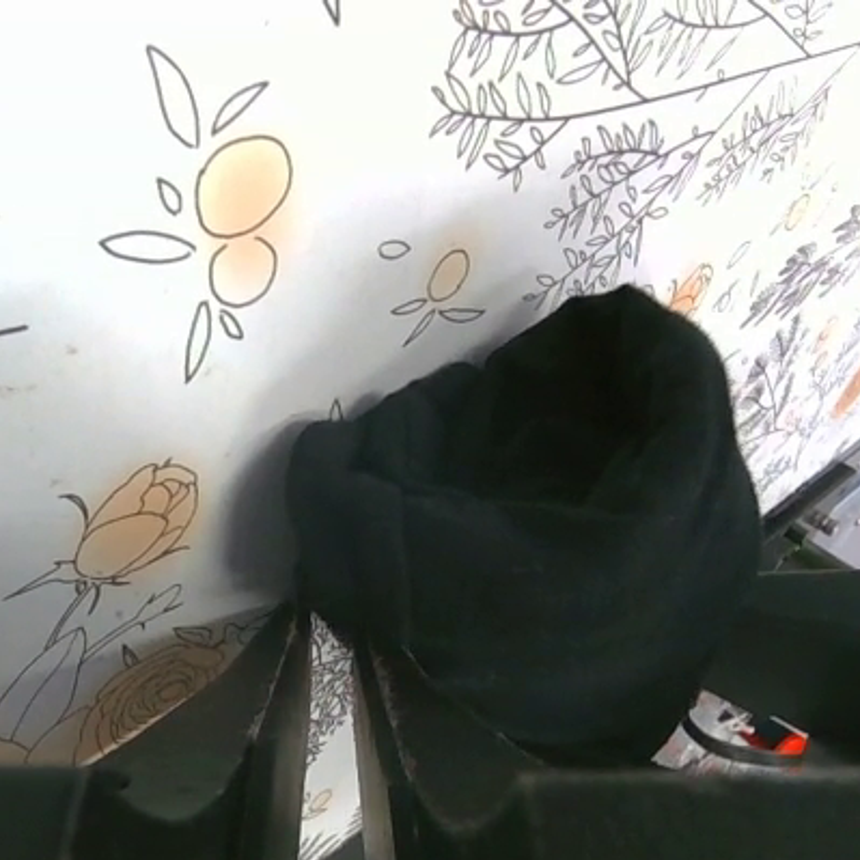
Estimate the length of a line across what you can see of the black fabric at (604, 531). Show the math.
Actual span ≈ 6.3 cm
Opposite edges: (388, 396), (733, 613)
Span in pixels = sqrt((733 - 388)^2 + (613 - 396)^2) = 408 px
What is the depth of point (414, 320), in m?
0.125
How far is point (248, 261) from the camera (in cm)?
9.7
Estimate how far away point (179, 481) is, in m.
0.111
